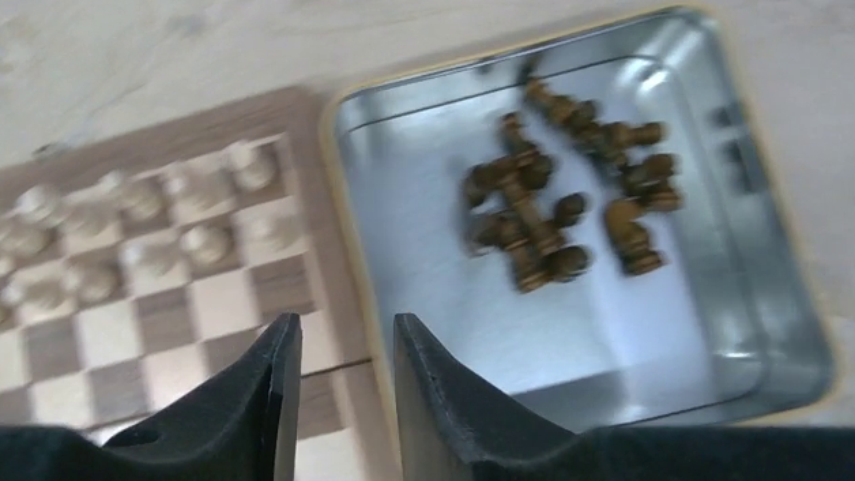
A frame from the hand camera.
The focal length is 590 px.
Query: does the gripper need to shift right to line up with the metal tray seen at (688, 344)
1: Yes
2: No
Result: 1: Yes
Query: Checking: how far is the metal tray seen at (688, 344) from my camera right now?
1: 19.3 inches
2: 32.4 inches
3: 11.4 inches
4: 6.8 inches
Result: 3: 11.4 inches
